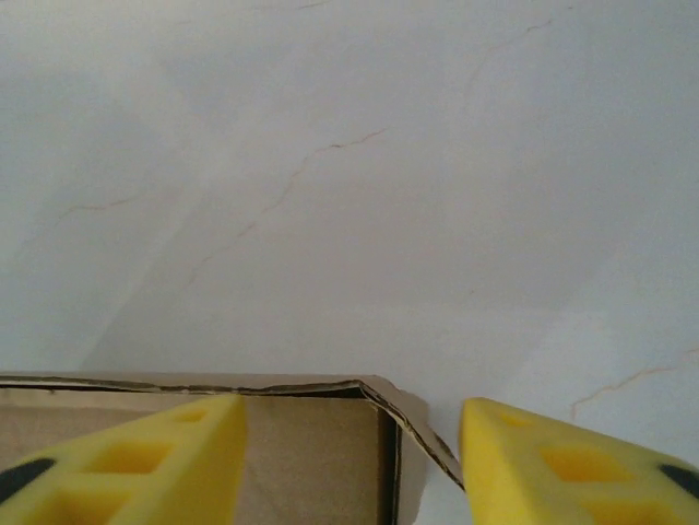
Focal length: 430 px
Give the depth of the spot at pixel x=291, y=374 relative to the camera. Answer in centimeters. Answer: 30.2 centimeters
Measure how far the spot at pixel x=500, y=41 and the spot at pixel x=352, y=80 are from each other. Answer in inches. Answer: 5.1 inches
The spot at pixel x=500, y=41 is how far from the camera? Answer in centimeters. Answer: 35.8 centimeters
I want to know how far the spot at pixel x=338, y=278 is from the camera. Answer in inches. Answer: 12.6 inches
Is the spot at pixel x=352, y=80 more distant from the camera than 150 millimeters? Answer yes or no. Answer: Yes
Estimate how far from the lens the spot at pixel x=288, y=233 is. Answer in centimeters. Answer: 34.1 centimeters
